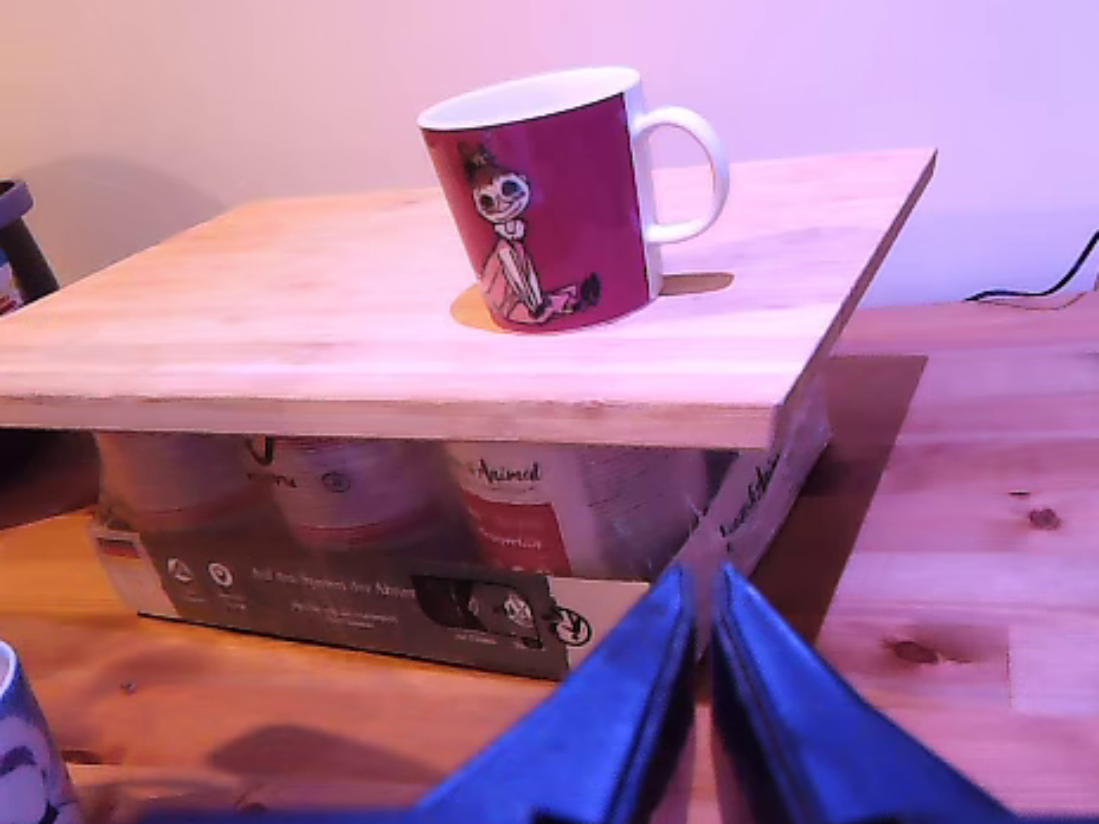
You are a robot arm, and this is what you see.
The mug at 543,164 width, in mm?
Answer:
Looks like 101 millimetres.
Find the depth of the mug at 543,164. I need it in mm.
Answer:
It's roughly 374 millimetres from the lens.
